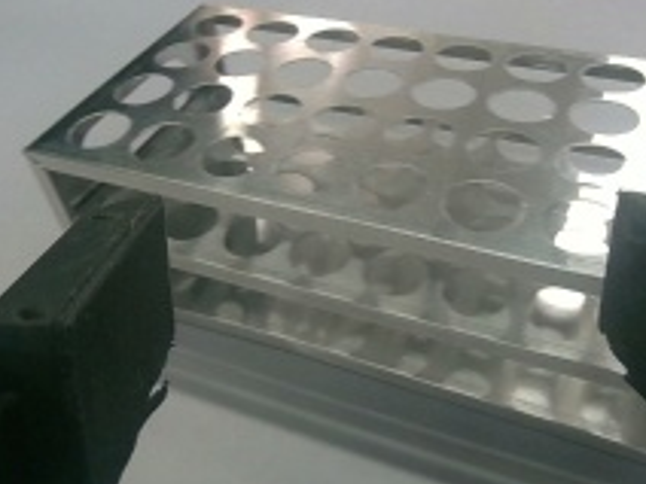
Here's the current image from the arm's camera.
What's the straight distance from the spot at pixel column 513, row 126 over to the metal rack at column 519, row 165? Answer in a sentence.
It comes to 17 millimeters.

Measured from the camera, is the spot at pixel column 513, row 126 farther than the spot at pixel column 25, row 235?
nope

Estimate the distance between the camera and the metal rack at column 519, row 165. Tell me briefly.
Looks like 170 millimeters.

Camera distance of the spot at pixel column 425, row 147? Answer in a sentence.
It's about 179 millimeters away.

